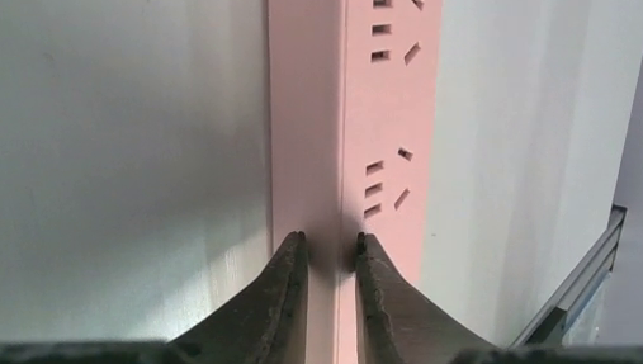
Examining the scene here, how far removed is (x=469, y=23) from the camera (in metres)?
0.225

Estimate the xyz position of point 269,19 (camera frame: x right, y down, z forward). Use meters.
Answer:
(-0.013, -0.042, 0.140)

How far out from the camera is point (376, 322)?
8.7cm

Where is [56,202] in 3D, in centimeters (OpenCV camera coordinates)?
(-5.3, 0.4, 11.1)

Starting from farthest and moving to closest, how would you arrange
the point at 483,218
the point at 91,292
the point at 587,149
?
the point at 587,149 > the point at 483,218 > the point at 91,292

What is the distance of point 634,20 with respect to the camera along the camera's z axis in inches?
17.50

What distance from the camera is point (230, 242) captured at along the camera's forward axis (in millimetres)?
150

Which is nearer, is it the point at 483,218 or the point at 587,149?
the point at 483,218

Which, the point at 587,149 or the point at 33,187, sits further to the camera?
the point at 587,149

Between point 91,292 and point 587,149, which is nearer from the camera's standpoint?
point 91,292

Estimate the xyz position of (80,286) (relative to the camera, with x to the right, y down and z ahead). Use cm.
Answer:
(-5.2, 2.3, 11.9)

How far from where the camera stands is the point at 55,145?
10.8 cm

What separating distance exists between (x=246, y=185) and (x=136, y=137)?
1.46 inches

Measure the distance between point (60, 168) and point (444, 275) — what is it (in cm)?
20.2

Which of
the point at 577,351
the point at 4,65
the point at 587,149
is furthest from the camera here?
the point at 587,149

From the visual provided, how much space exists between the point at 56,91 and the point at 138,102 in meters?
0.018

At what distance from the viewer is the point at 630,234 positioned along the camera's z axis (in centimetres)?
60.9

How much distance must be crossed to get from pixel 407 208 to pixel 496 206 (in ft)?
0.519

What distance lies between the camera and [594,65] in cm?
38.3

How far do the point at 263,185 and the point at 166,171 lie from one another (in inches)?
1.29

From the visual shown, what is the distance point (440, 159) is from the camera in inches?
9.26

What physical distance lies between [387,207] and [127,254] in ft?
0.224

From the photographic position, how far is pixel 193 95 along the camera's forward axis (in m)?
0.130
